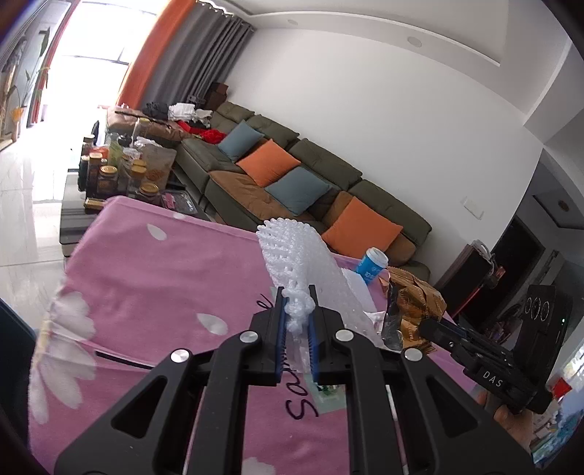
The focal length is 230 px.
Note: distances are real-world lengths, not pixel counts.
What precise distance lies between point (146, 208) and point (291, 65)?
292.8cm

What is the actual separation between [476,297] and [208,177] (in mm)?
2738

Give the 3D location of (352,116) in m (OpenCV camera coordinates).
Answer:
(0.562, -1.165, 1.917)

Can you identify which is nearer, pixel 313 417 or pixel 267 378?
pixel 267 378

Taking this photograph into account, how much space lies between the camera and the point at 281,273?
0.123 metres

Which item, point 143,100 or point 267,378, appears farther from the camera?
point 143,100

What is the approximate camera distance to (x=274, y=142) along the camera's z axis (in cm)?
195.4

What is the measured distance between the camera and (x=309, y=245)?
156 millimetres

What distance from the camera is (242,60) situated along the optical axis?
277.3 centimetres

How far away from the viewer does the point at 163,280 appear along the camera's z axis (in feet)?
0.708

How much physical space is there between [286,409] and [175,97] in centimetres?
383.2

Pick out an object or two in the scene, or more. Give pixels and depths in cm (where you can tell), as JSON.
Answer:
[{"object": "bag", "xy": [412, 303], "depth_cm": 15.7}, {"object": "white foam net sleeve", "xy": [292, 249]}, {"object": "pink flowered tablecloth", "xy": [146, 278], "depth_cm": 20.2}]

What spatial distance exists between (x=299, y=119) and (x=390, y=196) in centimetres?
134.2

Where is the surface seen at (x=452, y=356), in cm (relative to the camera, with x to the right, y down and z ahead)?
(12.5, 9.5, 12.6)

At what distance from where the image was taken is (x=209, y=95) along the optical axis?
9.221 ft

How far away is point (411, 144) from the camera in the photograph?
5.374 ft

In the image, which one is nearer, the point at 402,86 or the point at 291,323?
the point at 291,323

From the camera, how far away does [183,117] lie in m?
2.231
